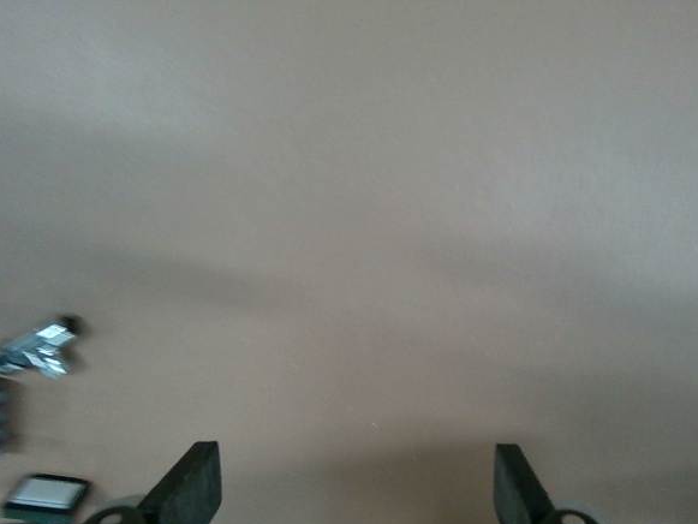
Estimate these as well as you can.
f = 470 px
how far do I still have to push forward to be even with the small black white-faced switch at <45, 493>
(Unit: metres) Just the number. 0.189
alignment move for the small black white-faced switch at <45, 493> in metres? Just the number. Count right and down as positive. [-0.258, 0.112]
